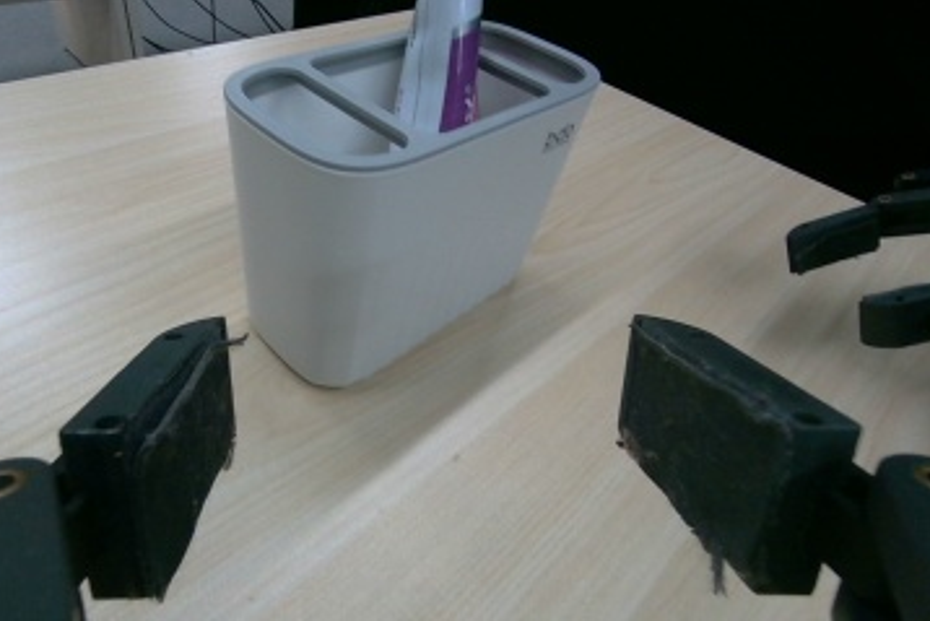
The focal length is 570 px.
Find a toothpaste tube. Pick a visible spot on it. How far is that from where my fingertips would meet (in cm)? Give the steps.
Where the fingertips would meet: pixel (432, 346), depth ≈ 11.4 cm
Toothpaste tube: pixel (435, 94), depth ≈ 22.3 cm
Ahead = object depth - fingertip depth = 22.3 - 11.4 = 10.9 cm
Right of the fingertips ≈ 1.0 cm
Down from the fingertips ≈ -9.3 cm
Distance = √(ahead² + right² + down²) = √(10.9² + 1.0² + (-9.3)²) = 14.4 cm
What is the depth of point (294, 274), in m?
0.20
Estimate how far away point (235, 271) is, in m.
0.29
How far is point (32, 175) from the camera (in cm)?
32.4
